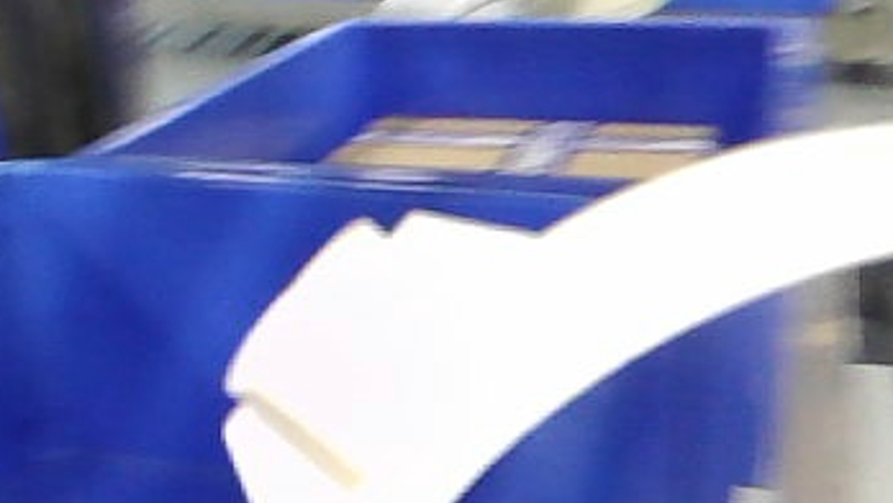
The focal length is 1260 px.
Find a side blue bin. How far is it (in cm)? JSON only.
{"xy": [740, 78], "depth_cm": 92.3}
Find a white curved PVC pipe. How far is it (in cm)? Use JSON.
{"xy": [427, 345], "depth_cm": 10.7}
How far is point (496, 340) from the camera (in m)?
0.101
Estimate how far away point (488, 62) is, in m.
0.982
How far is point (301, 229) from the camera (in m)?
0.576
